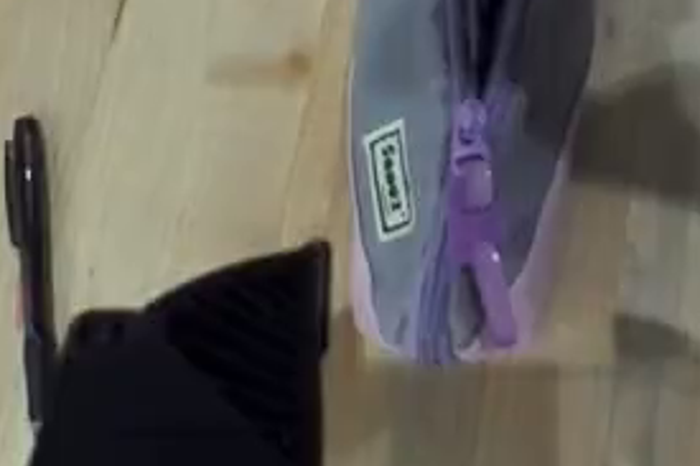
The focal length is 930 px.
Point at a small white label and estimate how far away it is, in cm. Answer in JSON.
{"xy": [385, 138], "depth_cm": 32.4}
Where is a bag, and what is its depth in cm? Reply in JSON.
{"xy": [472, 21], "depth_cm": 29.2}
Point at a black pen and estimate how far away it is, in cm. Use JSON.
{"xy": [24, 148], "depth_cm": 39.2}
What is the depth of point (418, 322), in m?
0.314
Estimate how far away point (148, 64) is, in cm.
40.6
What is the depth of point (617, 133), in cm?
37.8
